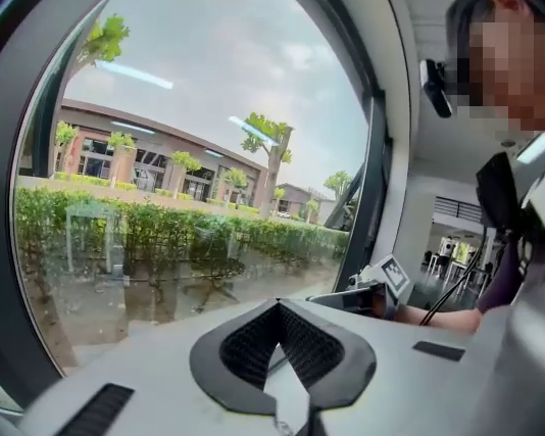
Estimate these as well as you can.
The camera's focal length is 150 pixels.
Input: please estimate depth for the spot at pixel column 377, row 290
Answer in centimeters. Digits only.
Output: 19.0
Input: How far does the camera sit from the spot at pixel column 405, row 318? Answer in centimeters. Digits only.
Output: 18.6
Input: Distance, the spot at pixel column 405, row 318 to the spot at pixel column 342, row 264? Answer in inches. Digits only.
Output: 38.1
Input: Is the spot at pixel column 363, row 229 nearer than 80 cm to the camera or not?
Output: Nope
